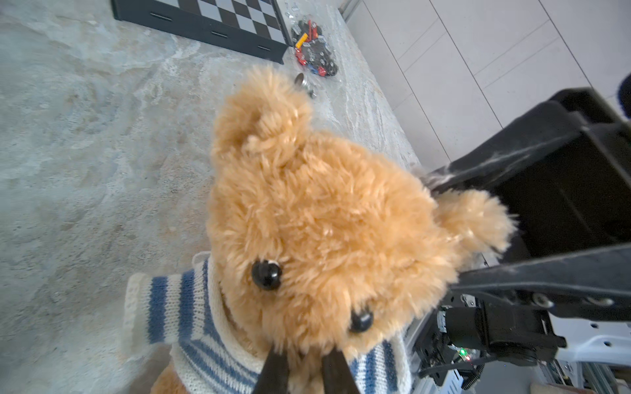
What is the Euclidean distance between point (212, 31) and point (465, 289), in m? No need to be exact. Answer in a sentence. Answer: The real-world distance between point (212, 31) and point (465, 289) is approximately 0.42 m.
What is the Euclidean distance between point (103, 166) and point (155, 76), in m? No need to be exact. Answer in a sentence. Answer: The real-world distance between point (103, 166) and point (155, 76) is approximately 0.13 m.
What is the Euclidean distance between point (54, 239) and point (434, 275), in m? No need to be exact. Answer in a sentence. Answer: The real-world distance between point (54, 239) and point (434, 275) is approximately 0.28 m.
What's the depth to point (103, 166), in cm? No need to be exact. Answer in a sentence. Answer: Seen from the camera, point (103, 166) lies at a depth of 22 cm.
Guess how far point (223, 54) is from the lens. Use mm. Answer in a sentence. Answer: Point (223, 54) appears at a camera distance of 349 mm.
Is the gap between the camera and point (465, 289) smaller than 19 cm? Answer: Yep
